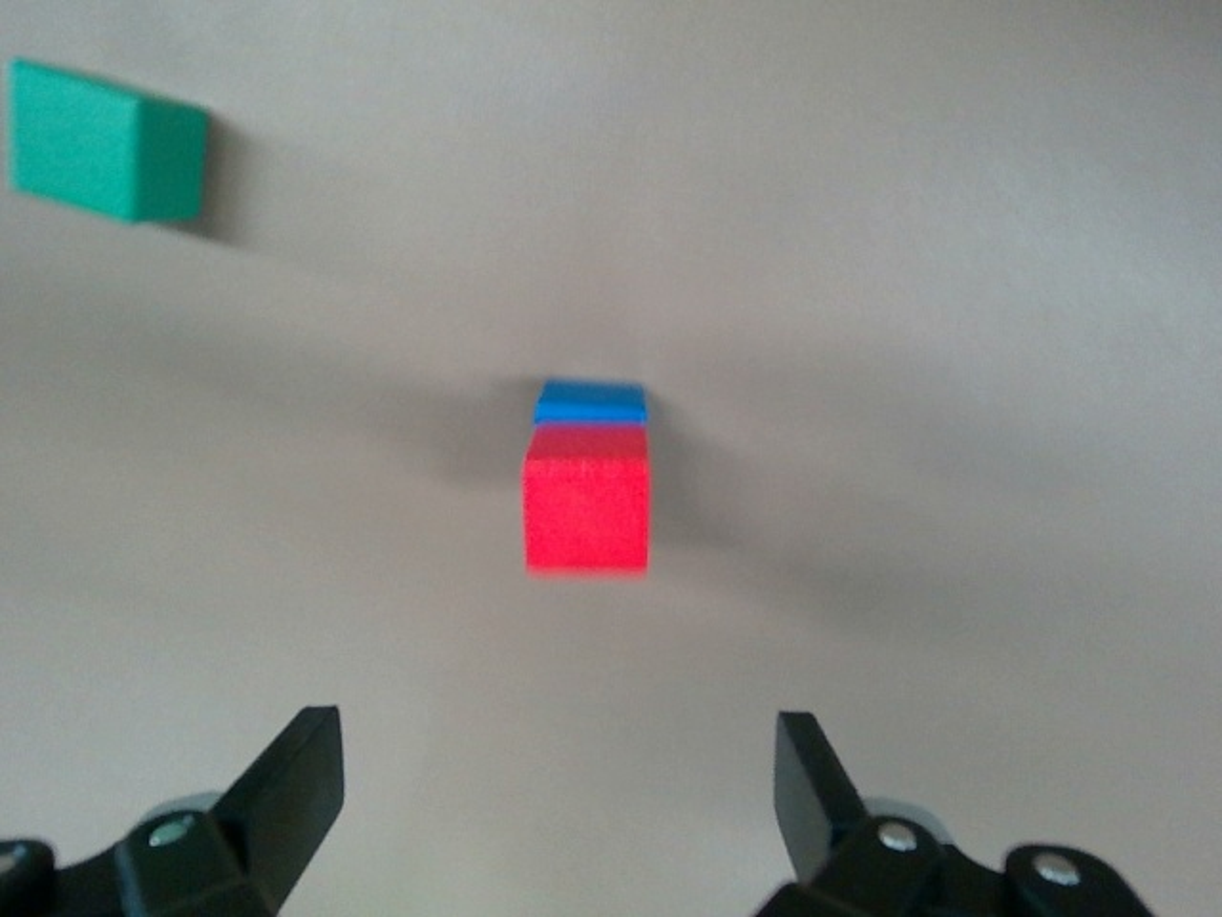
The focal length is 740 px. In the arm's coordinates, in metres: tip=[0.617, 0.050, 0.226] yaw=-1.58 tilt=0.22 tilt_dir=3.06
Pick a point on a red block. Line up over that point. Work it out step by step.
Red block: pixel (587, 511)
Spot straight below the gripper: (589, 506)
Offset right in the picture ≈ -0.001 m
Offset up in the picture ≈ -0.002 m
Picture right, in the arm's axes = (cos(yaw), sin(yaw)) = (cos(-1.58), sin(-1.58)) = (-0.009, -1.000)
Picture up, in the arm's axes = (-sin(yaw), cos(yaw)) = (1.000, -0.009)
Move = offset right × picture right + offset up × picture up = -0.001 × (-0.009, -1.000) + (-0.002) × (1.000, -0.009) = (-0.002, 0.001) m
Goal = tip + move = (0.617, 0.050) + (-0.002, 0.001) = (0.615, 0.051) m
Distance to move = √((-0.002)² + 0.001²) = 0.002 m
Already lined up (within 0.02 m)? 0.002 < 0.02, so yes
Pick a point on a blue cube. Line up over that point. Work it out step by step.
Blue cube: pixel (590, 402)
Spot straight below the gripper: (589, 506)
Offset right in the picture ≈ -0.001 m
Offset up in the picture ≈ 0.026 m
Picture right, in the arm's axes = (cos(yaw), sin(yaw)) = (cos(-1.58), sin(-1.58)) = (-0.009, -1.000)
Picture up, in the arm's axes = (-sin(yaw), cos(yaw)) = (1.000, -0.009)
Move = offset right × picture right + offset up × picture up = -0.001 × (-0.009, -1.000) + 0.026 × (1.000, -0.009) = (0.026, 0.001) m
Goal = tip + move = (0.617, 0.050) + (0.026, 0.001) = (0.643, 0.051) m
Distance to move = √(0.026² + 0.001²) = 0.026 m
Already lined up (within 0.02 m)? 0.026 ≥ 0.02, so no
